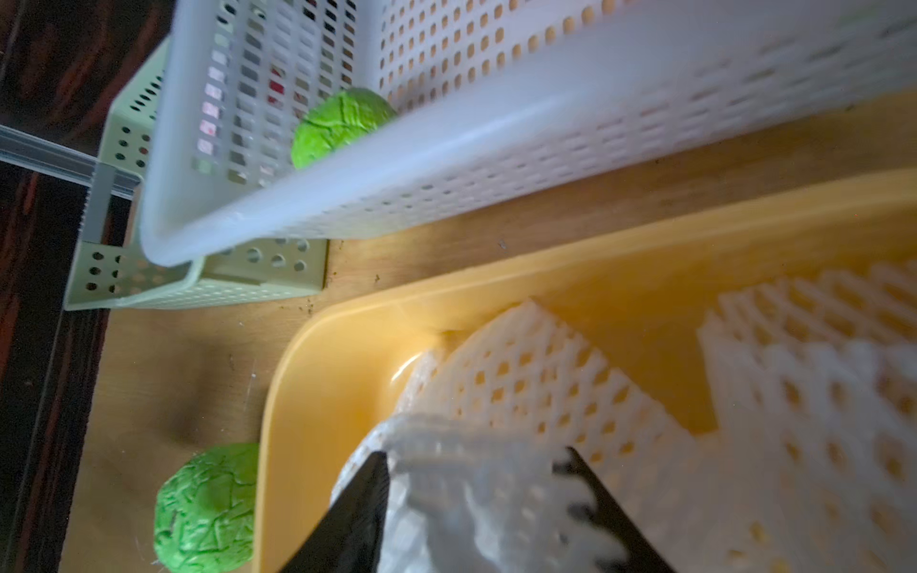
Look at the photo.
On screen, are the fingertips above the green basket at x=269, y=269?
No.

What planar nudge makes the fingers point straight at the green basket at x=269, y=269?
Shift it 12.7 centimetres left and 0.4 centimetres up.

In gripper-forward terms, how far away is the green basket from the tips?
Around 12.4 centimetres forward.

